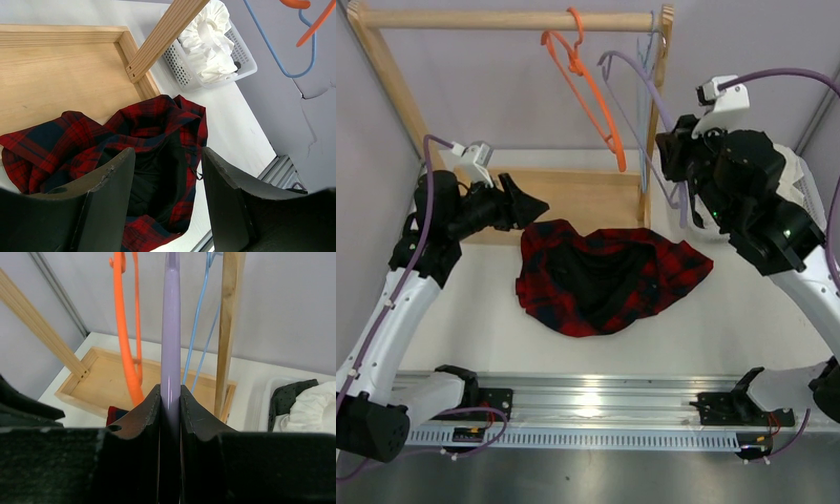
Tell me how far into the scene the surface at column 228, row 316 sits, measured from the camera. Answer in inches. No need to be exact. 10 inches
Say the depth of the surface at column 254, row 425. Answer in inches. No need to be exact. 23 inches
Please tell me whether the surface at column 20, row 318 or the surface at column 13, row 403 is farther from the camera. the surface at column 20, row 318
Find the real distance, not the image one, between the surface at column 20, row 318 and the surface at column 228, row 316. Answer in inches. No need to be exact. 21 inches
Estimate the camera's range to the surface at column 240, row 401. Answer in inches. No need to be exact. 26 inches
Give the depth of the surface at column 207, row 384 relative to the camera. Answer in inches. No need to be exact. 27 inches
